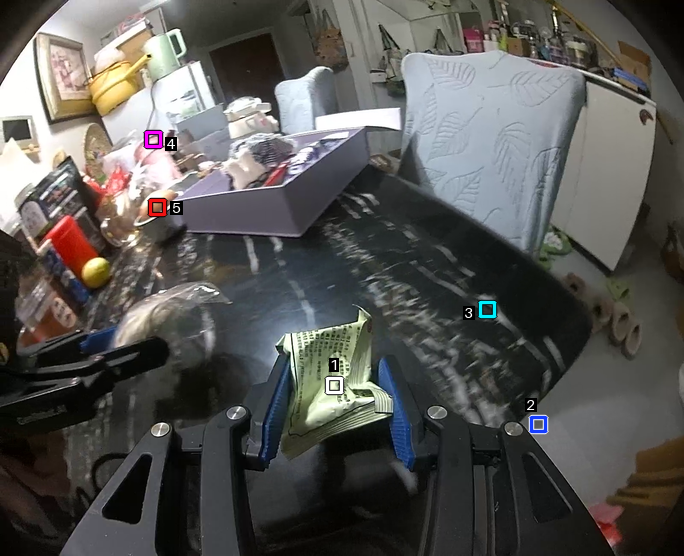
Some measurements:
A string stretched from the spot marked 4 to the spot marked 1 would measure 0.72 m.
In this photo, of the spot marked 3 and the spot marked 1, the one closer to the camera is the spot marked 1.
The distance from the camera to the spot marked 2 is 0.10 m.
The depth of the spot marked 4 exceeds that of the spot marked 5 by 0.13 m.
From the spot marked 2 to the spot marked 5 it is 0.50 m.
